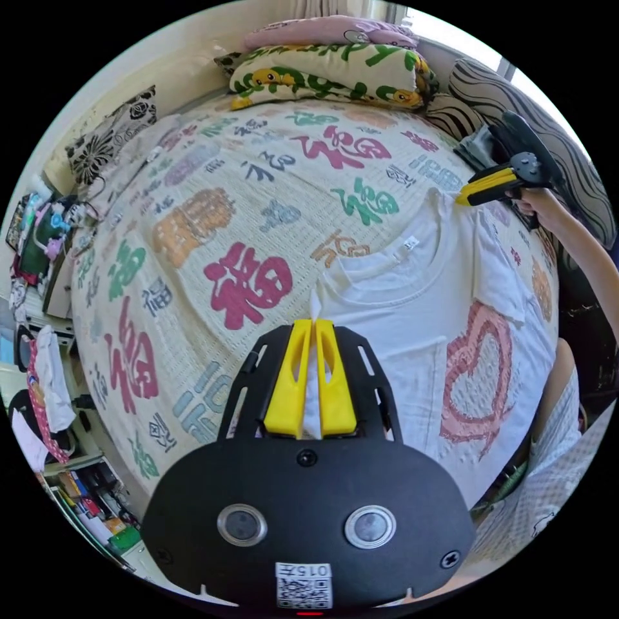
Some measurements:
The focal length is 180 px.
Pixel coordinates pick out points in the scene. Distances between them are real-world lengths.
Euclidean pixel (251, 193)–pixel (427, 400): 49.6 centimetres
sensor-to-pixel (183, 189) distance: 32.7 centimetres
camera depth of pixel (292, 303): 26.7 centimetres
pixel (438, 362) camera depth: 24.4 centimetres
distance camera to pixel (251, 193): 30.8 centimetres
